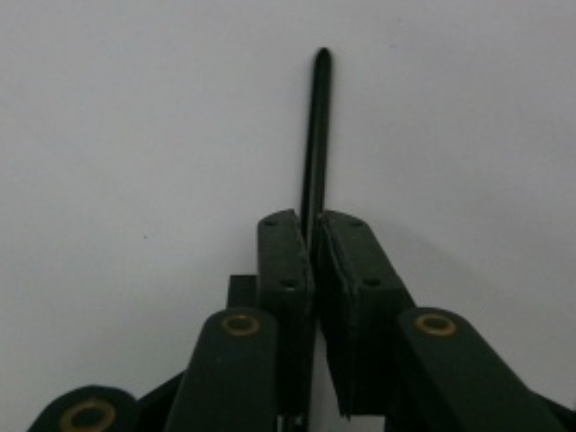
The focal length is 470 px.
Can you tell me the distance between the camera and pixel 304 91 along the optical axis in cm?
12.9

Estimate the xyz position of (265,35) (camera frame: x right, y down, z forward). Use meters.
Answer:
(-0.007, -0.052, 0.135)

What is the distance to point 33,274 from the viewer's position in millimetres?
110

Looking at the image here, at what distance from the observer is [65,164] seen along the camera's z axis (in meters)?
0.12

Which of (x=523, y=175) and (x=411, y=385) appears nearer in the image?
(x=411, y=385)

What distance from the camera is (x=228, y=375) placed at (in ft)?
0.19

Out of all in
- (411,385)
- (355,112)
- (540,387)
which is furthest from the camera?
(355,112)

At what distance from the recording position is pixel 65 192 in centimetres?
11.7

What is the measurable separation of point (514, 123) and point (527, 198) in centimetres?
2.2

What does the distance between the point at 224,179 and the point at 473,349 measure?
0.07 m

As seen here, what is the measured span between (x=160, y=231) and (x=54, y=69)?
0.06 meters

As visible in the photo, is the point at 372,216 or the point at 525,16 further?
the point at 525,16

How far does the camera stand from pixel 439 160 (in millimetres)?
124

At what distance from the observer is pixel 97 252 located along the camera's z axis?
0.369 feet

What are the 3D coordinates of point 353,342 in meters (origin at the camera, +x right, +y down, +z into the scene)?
(0.010, 0.020, 0.073)

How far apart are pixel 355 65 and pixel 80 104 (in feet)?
0.25

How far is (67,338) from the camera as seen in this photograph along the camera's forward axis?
0.346 feet

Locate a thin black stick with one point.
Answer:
[319,125]
